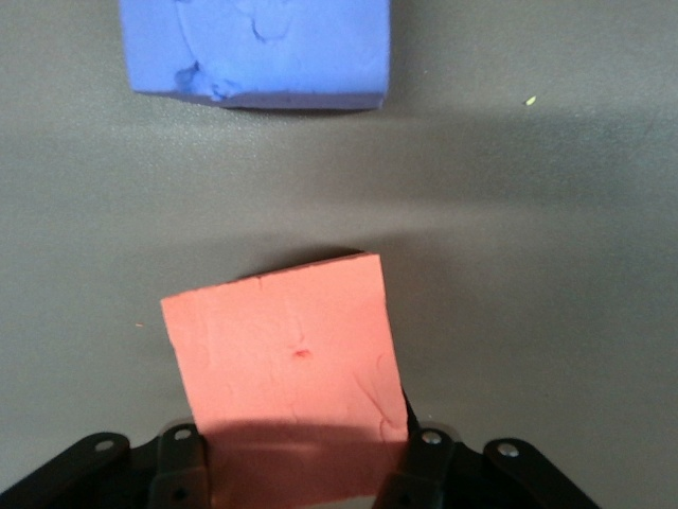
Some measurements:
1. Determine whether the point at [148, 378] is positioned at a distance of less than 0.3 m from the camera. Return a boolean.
True
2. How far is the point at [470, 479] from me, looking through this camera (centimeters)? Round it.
~10 cm
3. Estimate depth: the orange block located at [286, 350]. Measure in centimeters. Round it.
~11 cm
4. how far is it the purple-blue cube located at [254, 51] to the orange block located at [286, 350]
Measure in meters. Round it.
~0.07 m
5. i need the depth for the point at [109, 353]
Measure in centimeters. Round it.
~19 cm
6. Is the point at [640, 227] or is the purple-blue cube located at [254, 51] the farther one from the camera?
The point at [640, 227]
